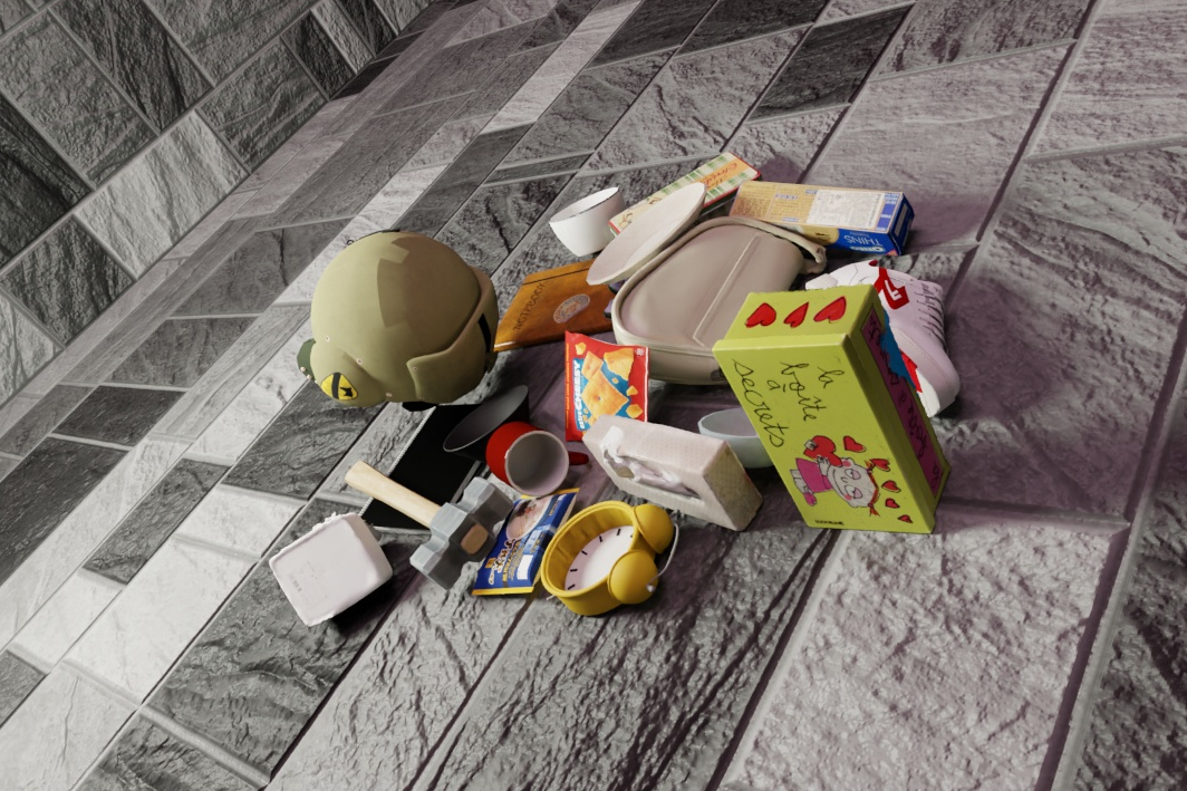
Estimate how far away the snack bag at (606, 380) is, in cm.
114.6
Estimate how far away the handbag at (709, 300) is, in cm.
119.1
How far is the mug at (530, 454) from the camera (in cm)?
114.9
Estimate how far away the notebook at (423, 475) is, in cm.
130.3
